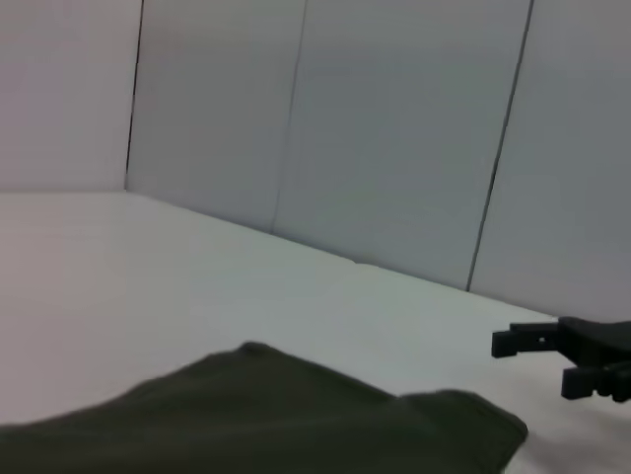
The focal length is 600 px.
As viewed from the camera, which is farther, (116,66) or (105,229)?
(116,66)

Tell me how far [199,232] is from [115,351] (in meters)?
0.52

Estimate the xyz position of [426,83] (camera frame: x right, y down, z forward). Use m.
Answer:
(0.177, -0.236, 0.905)

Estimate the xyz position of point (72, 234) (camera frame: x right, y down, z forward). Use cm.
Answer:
(-33.4, -0.9, 85.7)

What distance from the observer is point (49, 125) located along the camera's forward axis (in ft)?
3.62

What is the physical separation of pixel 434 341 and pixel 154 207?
2.204ft

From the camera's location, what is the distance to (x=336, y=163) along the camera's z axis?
3.275 feet

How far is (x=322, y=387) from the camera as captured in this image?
0.48 metres

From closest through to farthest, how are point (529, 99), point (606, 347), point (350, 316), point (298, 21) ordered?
point (606, 347) < point (350, 316) < point (529, 99) < point (298, 21)

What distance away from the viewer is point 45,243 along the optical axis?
31.10 inches

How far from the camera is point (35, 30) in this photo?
1.04 meters

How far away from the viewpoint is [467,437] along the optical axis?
1.438 feet

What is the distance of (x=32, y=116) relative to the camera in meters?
1.07

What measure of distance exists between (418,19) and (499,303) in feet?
1.43

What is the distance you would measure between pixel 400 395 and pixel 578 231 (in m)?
0.45

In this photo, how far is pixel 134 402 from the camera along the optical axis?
0.42m

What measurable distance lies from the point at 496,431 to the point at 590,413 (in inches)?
4.78

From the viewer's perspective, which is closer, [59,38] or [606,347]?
[606,347]

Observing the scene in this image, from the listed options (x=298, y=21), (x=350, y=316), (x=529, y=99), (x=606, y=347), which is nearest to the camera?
(x=606, y=347)

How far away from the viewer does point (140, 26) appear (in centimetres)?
118.8

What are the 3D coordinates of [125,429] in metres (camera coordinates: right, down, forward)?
(-0.115, 0.119, 0.383)

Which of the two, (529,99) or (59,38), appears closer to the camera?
(529,99)

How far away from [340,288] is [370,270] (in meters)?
0.15
